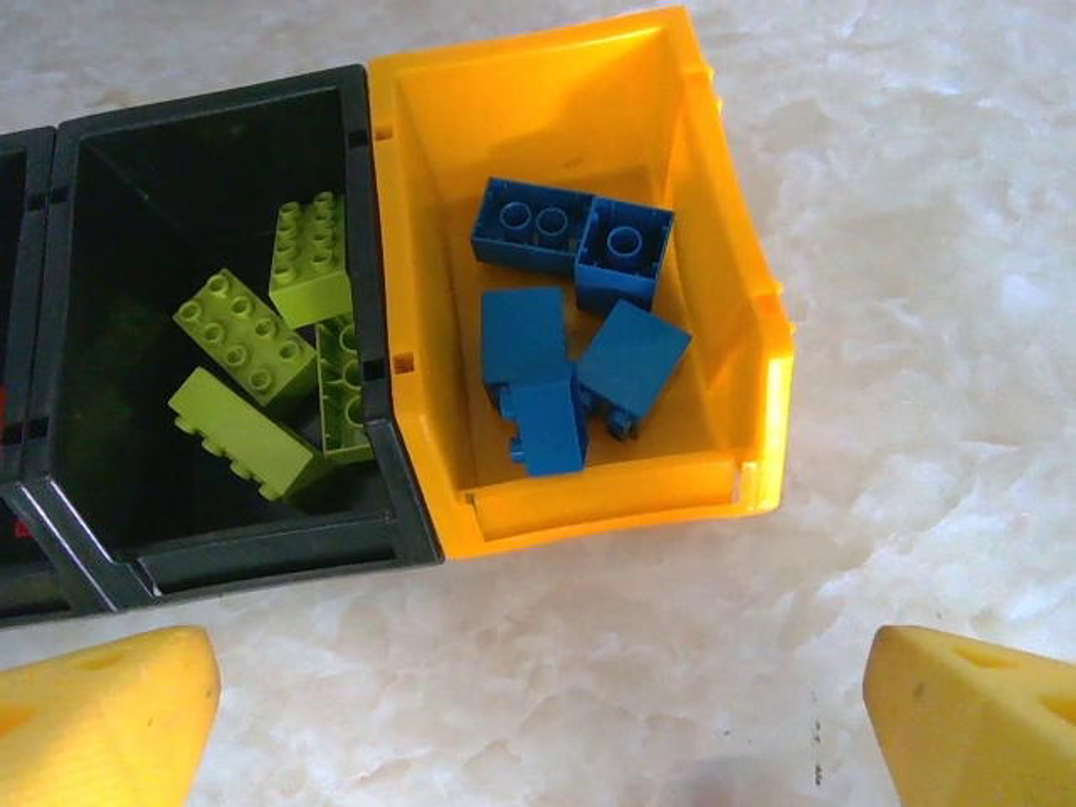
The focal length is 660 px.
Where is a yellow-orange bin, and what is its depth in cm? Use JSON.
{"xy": [599, 108], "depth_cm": 26.9}
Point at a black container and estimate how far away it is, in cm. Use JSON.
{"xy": [170, 192], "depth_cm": 27.7}
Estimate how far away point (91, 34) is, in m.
0.369
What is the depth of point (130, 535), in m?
0.237
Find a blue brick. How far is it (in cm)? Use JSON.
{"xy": [626, 369], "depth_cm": 24.7}
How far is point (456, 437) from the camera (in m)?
0.237
